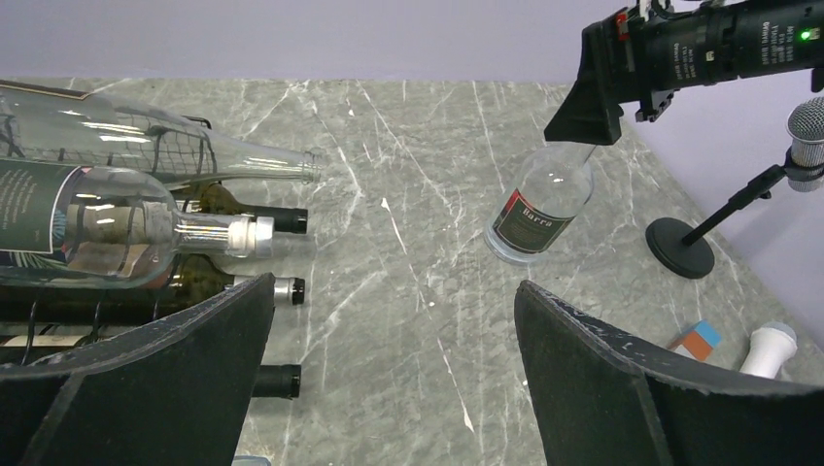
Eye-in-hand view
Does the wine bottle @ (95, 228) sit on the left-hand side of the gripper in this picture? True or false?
True

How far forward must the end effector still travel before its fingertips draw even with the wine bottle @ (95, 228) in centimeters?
9.9 cm

